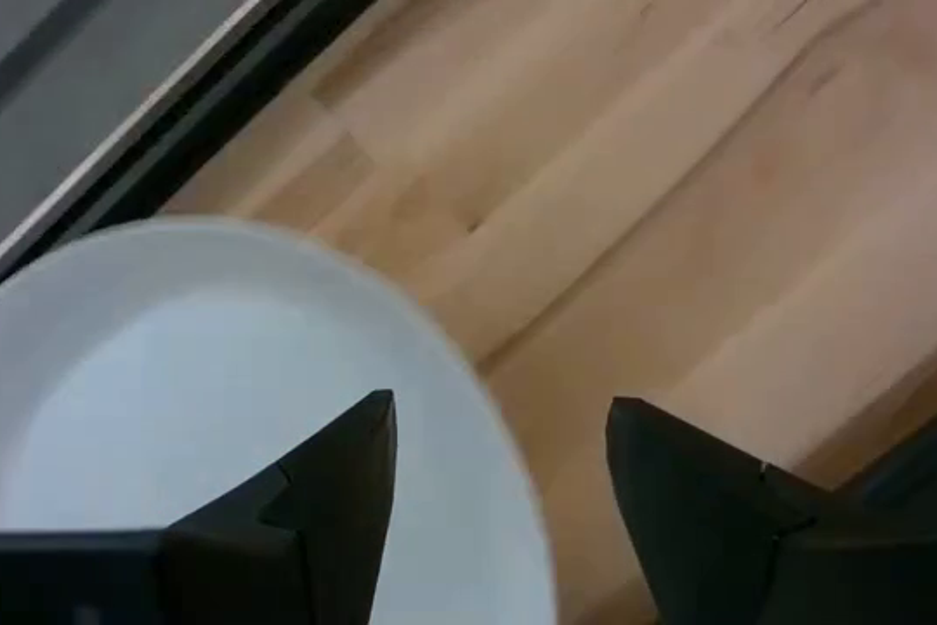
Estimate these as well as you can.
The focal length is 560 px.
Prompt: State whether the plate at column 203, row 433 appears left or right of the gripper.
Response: Left.

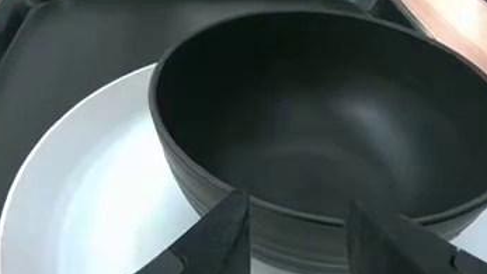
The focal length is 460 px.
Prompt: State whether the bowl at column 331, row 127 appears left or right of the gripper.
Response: Right.

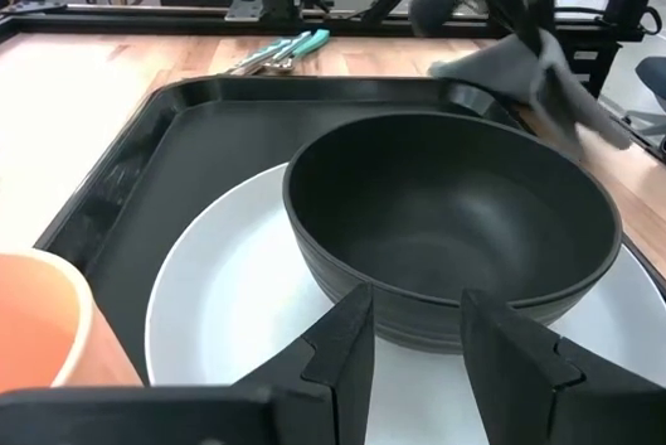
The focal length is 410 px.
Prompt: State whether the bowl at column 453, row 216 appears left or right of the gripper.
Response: Right.

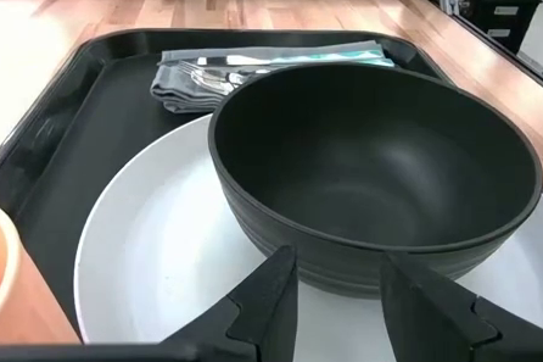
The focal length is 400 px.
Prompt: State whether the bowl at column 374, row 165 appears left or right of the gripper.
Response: Right.

